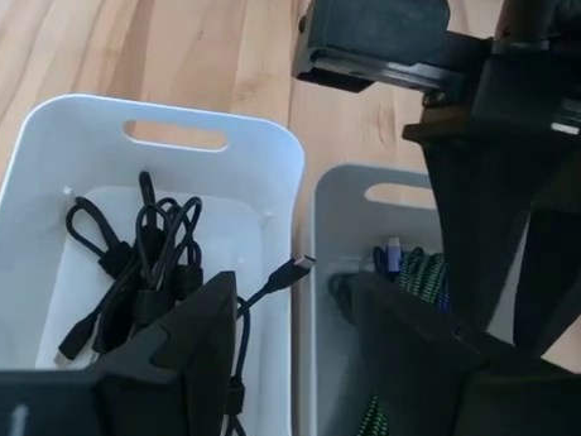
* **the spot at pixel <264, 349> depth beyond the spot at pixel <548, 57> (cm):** 12.2
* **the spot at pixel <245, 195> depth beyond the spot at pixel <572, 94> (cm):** 14.9
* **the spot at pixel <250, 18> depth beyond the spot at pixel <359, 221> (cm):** 9.9
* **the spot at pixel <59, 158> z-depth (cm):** 21.5
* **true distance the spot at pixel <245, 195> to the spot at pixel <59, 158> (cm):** 11.3
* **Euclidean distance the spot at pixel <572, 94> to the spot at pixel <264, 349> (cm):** 18.5
